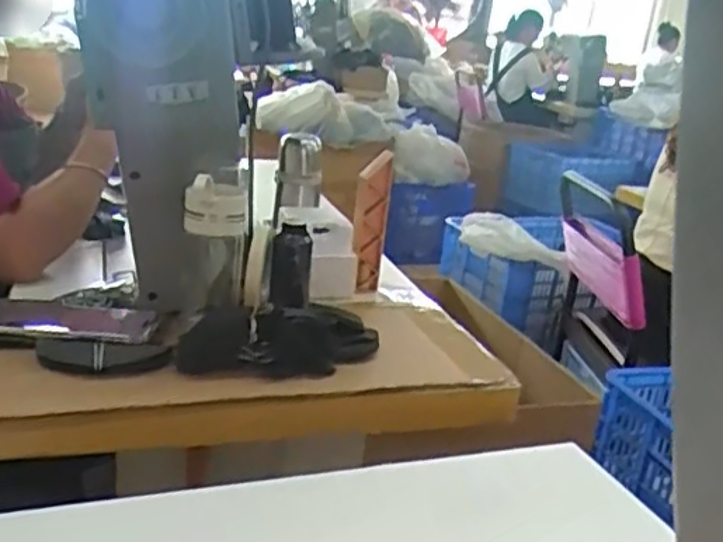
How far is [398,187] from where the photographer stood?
2.910m

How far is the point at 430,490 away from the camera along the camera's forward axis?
2.222 feet

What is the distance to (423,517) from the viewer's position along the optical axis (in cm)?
68.1

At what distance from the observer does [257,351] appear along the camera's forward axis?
78.5 cm

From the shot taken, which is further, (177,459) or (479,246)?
(479,246)

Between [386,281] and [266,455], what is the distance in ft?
1.128

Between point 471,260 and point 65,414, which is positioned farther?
point 471,260

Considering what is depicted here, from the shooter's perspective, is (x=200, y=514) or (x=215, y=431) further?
(x=215, y=431)

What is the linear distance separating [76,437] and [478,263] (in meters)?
1.501

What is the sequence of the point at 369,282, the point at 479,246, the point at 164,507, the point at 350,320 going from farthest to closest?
the point at 479,246 > the point at 369,282 > the point at 350,320 > the point at 164,507

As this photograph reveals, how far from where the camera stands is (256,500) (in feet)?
2.098

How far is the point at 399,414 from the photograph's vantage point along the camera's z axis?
80.3cm

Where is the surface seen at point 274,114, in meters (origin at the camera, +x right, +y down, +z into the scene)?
(-0.316, -0.569, 2.834)

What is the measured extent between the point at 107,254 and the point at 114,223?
0.071 metres

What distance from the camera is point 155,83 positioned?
0.752 meters

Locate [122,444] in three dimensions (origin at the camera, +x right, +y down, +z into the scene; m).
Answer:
(-0.221, 0.161, 0.723)

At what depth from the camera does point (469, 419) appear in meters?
0.831

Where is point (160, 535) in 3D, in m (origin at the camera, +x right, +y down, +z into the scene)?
(-0.163, 0.215, 0.634)

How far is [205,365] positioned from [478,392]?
286mm

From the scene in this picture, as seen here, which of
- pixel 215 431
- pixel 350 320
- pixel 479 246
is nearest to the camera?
pixel 215 431

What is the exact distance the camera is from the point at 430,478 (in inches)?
26.73

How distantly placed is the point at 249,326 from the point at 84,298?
0.235 meters

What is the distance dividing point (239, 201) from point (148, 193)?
0.121 meters
